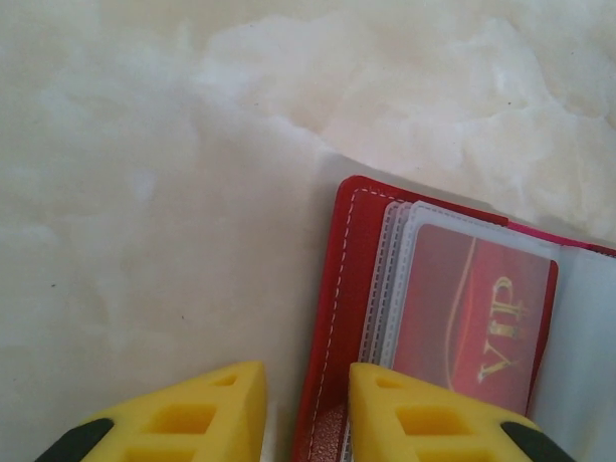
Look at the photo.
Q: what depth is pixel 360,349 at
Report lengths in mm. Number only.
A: 96
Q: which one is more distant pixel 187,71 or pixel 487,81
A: pixel 487,81
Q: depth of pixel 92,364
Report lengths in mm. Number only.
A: 80
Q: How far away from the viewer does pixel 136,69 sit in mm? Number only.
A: 84
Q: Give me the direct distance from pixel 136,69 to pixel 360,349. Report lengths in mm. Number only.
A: 81
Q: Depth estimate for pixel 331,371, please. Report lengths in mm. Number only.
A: 94
